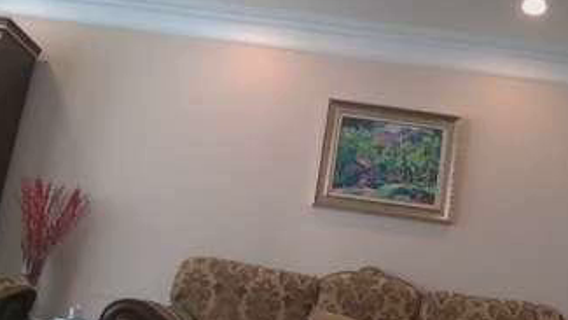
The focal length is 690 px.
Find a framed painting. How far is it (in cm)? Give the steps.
Pixel: (385, 154)
Opposite edges: (322, 152), (454, 169)
Size in the image = sqrt((454 - 322)^2 + (169 - 152)^2) = 133 px
True size: about 77.4 cm
Distance from the camera = focal length * true size / size in the image = 690 * 77.4 / 133 = 401.5 cm
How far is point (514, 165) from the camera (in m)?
4.021
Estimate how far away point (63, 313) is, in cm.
375.7
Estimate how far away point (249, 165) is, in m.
3.998
